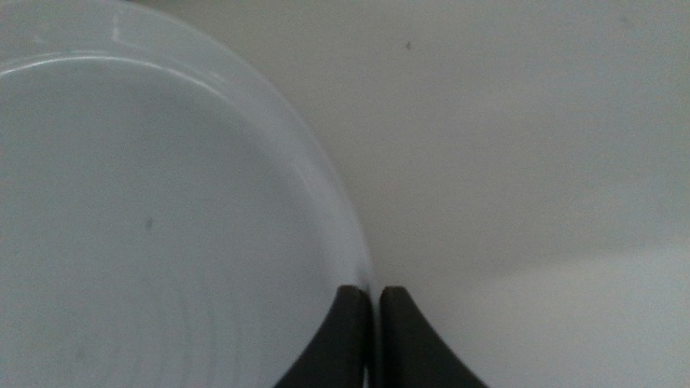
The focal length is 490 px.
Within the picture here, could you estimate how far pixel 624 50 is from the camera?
0.148 m

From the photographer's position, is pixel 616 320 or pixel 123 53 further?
pixel 123 53

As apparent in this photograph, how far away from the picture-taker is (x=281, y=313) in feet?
0.485

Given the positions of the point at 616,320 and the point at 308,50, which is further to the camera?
the point at 308,50

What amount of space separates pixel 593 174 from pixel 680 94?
0.114 feet

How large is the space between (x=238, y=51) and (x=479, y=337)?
12.0 centimetres

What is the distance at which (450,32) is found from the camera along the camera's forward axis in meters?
0.156

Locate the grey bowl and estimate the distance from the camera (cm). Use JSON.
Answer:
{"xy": [140, 216], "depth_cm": 15.4}

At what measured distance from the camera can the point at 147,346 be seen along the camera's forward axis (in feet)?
0.497

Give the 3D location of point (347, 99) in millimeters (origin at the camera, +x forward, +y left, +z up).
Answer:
(158, -1, 31)

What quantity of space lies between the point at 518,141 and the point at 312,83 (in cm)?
6.8

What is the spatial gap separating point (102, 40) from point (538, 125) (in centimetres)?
14.4

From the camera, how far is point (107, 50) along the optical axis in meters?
0.163

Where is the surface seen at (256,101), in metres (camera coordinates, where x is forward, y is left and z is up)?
(0.160, 0.029, 0.030)

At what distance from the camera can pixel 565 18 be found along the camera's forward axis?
15.2 cm

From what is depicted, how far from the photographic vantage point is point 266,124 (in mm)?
157

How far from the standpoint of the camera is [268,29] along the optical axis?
0.537ft
